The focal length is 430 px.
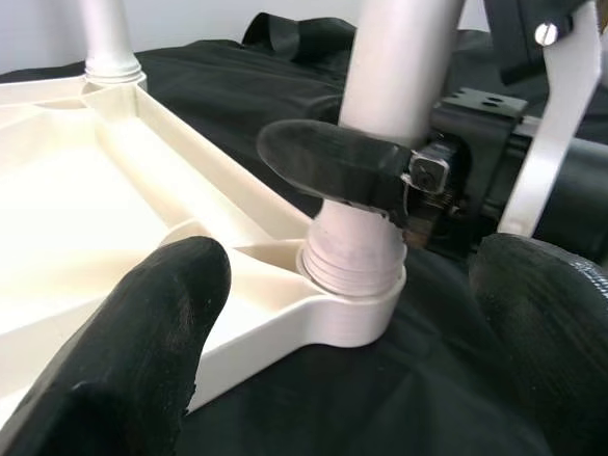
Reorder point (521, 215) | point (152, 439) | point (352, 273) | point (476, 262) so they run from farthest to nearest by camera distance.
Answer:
point (352, 273) > point (521, 215) > point (476, 262) > point (152, 439)

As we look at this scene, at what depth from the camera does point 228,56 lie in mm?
533

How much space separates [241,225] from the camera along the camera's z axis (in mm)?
264

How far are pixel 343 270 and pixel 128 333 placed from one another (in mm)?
144

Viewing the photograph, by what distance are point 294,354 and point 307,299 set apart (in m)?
0.035

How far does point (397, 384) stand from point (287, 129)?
0.131 m

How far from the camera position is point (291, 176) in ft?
0.564

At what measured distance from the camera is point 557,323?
6.8cm

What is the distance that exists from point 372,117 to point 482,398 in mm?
144

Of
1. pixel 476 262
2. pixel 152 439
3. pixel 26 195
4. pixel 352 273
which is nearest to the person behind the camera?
pixel 152 439

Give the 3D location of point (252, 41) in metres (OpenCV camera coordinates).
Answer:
(-0.074, -0.267, 0.608)

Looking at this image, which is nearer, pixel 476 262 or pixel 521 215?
pixel 476 262

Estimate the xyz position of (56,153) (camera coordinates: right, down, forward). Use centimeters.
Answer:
(-17.8, -5.4, 30.8)

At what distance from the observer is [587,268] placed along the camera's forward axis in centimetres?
7.1

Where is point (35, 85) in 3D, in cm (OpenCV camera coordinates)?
(-20.0, -10.6, 32.1)

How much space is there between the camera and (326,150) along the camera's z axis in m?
0.157

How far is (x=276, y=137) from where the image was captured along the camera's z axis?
16.9 centimetres

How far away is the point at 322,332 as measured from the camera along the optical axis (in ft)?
0.706

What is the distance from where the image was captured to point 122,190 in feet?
0.927

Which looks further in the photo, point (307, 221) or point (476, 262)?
point (307, 221)

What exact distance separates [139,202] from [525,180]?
0.227m

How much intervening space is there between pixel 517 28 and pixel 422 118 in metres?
0.049

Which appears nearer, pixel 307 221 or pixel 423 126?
pixel 423 126
